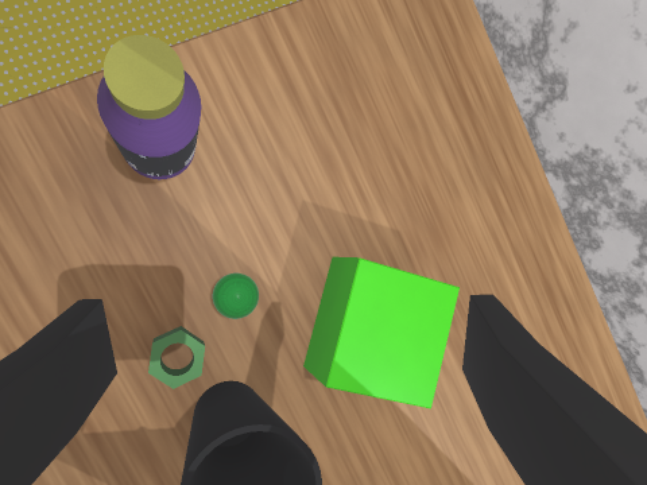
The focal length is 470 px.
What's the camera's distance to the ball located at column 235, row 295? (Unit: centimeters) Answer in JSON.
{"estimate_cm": 29.4}

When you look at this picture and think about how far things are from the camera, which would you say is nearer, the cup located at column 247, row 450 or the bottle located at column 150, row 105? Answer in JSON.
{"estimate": "bottle"}

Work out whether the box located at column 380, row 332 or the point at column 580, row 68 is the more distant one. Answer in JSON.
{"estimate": "point at column 580, row 68"}

